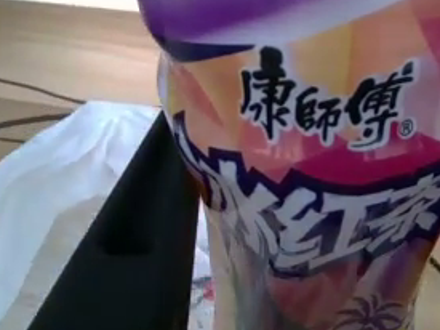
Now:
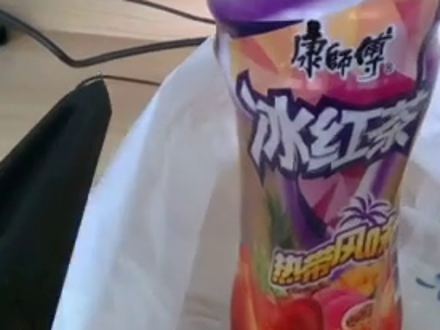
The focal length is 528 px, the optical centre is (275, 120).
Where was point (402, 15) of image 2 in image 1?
moved
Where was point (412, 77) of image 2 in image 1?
moved
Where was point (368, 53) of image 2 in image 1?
moved
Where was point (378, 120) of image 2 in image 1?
moved
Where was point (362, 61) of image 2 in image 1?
moved
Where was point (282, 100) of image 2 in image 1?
moved
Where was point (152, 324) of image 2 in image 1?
out of view
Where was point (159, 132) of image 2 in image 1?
out of view
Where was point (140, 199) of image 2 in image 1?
out of view
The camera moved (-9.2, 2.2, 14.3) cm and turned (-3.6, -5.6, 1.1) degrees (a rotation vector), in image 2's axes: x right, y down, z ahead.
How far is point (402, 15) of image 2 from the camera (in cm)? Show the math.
In image 1: it moved, so can't triangulate
Estimated depth ~ 11.1 cm
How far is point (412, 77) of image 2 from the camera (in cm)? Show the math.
In image 1: it moved, so can't triangulate
Estimated depth ~ 12.1 cm
